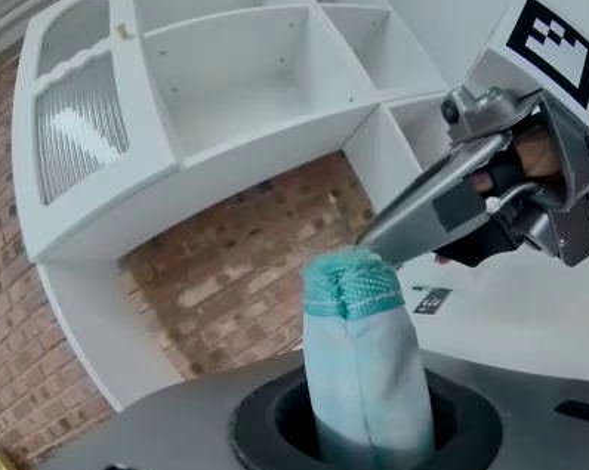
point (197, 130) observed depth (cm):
58.0
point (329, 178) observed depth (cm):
72.1
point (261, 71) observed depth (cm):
60.2
